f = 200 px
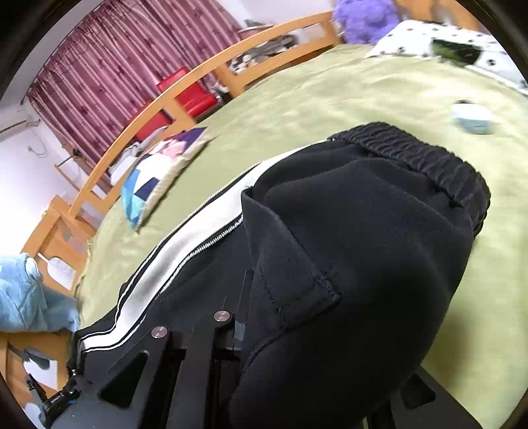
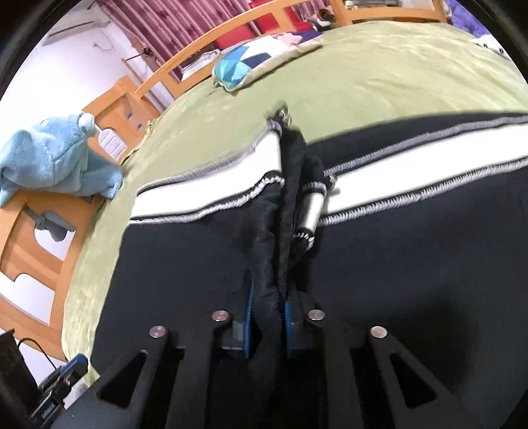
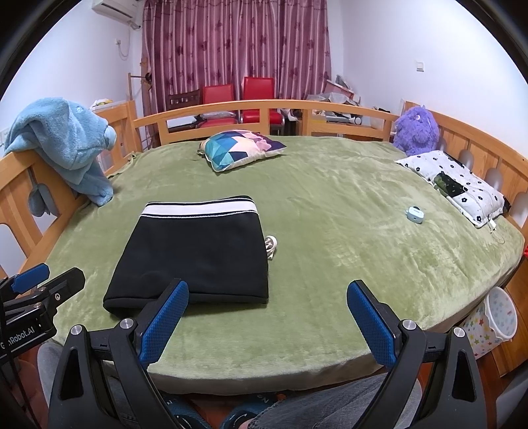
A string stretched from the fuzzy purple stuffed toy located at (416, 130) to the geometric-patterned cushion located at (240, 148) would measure 1102 mm.
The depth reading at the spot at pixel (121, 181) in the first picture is 778 mm.
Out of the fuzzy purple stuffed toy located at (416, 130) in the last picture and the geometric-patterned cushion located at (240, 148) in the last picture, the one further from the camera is the fuzzy purple stuffed toy.
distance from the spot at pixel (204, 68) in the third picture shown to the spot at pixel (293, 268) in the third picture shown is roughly 2467 mm
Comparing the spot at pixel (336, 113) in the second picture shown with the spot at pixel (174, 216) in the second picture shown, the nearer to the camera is the spot at pixel (174, 216) in the second picture shown.
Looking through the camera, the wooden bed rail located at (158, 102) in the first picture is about 642 mm away.
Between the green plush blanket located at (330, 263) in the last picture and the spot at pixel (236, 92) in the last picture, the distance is 2307 mm.
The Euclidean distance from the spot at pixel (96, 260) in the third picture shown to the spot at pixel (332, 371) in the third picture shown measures 591 mm.
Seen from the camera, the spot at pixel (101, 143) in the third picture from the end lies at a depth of 1495 mm.
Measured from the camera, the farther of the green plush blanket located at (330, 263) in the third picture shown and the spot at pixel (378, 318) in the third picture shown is the green plush blanket located at (330, 263) in the third picture shown.
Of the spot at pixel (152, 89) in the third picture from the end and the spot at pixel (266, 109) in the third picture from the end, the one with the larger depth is the spot at pixel (152, 89) in the third picture from the end.
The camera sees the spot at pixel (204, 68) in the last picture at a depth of 1759 mm.
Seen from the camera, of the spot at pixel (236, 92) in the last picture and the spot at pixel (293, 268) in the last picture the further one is the spot at pixel (236, 92) in the last picture.
